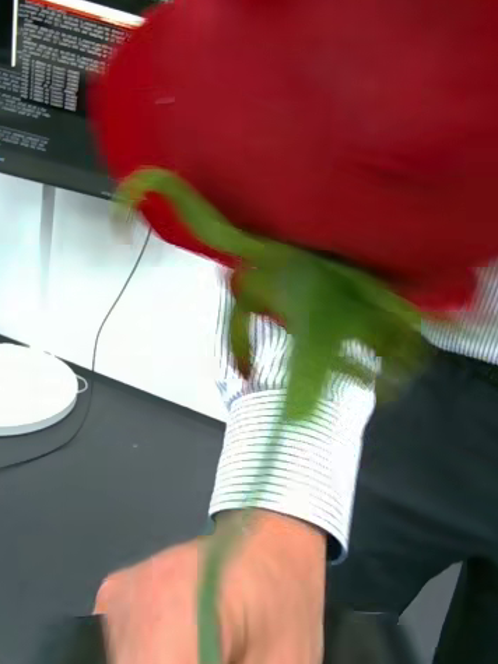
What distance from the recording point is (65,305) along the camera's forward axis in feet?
6.722

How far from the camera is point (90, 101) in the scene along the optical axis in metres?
1.513

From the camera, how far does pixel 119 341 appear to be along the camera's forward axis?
2053mm

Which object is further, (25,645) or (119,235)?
(119,235)

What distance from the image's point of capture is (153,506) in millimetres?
1606

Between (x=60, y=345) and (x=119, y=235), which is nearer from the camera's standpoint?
(x=119, y=235)

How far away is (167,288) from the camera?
1.924 m

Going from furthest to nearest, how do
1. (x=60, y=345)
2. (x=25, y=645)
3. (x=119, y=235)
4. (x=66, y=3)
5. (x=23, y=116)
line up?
(x=60, y=345) > (x=119, y=235) > (x=23, y=116) > (x=66, y=3) > (x=25, y=645)

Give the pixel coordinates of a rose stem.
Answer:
(207, 649)

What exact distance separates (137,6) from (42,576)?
145.0 cm

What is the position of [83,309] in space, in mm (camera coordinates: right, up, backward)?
(-623, 83, -2035)

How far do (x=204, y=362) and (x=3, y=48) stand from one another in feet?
3.753

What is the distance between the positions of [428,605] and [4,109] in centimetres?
182.3

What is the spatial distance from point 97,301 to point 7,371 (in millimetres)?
410

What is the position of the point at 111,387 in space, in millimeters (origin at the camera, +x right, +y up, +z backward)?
(-537, -218, -2104)

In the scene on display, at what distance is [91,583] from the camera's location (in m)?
1.317

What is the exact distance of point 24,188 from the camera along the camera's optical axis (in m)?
1.926

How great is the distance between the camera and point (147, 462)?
1.779 meters
